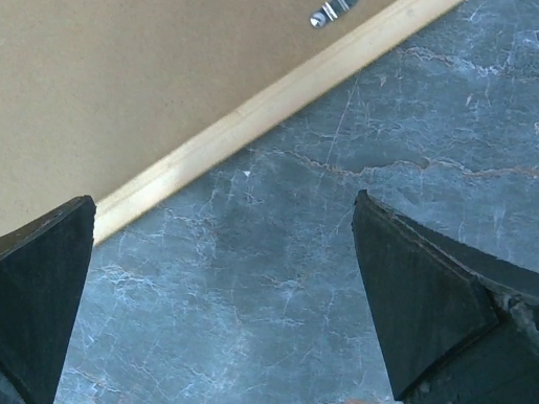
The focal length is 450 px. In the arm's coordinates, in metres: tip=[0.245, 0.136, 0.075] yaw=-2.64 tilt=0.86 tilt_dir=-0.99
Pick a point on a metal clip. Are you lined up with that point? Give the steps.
Metal clip: at (341, 3)
Going straight down, the gripper lands at: (236, 185)
Error right in the picture ≈ 0.048 m
Error up in the picture ≈ 0.084 m
Picture right, in the arm's axes = (cos(yaw), sin(yaw)) = (cos(-2.64), sin(-2.64)) = (-0.877, -0.481)
Picture up, in the arm's axes = (-sin(yaw), cos(yaw)) = (0.481, -0.877)
Move = error right * picture right + error up * picture up = 0.048 * (-0.877, -0.481) + 0.084 * (0.481, -0.877) = (-0.002, -0.097) m
New position = tip + move = (0.245, 0.136) + (-0.002, -0.097) = (0.243, 0.039) m
Distance to move = sqrt((-0.002)^2 + (-0.097)^2) = 0.097 m
Lined up (within 0.02 m)? 0.097 >= 0.02, so no
